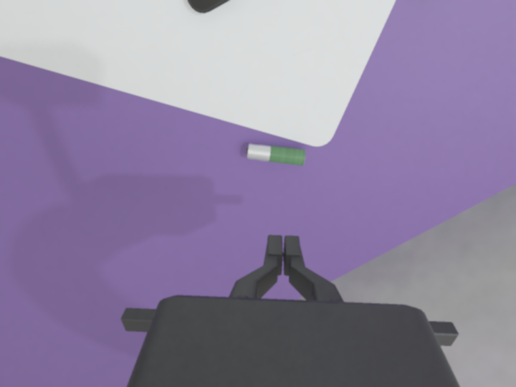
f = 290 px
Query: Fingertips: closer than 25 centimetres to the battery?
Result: yes
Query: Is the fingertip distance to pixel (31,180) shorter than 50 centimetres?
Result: yes
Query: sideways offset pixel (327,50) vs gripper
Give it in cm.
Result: 3.3 right
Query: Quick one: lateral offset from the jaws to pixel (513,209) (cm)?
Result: 34.1 right
